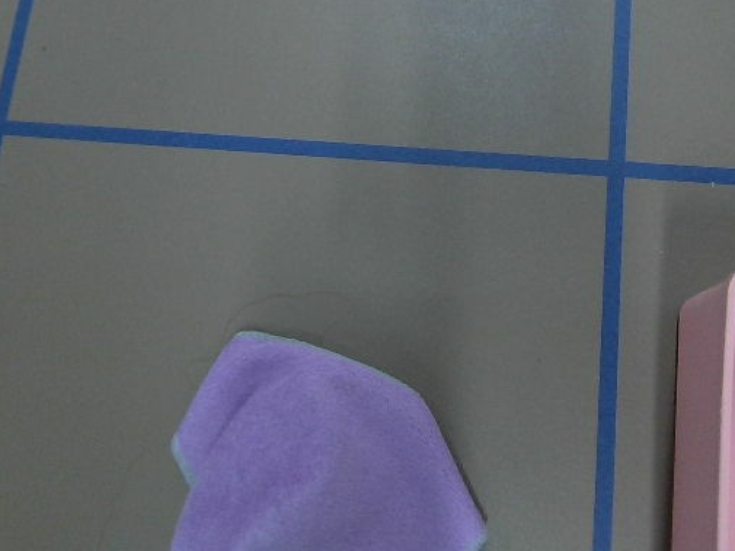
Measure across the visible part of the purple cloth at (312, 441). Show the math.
Physical size ~ 15.4 cm
Opposite edges: (173, 441), (443, 441)
Apparent size = 443 - 173 = 270 px
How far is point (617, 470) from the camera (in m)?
0.373
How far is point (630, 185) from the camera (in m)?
0.403
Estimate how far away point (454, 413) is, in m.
0.386
